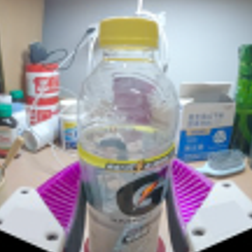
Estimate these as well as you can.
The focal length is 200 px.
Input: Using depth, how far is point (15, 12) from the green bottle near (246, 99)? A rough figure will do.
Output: 65 cm.
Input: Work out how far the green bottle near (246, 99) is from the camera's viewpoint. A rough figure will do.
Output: 41 cm.
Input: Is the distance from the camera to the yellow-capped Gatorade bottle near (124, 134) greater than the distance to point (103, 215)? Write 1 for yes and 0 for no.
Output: 0
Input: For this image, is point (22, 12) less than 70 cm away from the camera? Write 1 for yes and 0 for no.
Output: 1
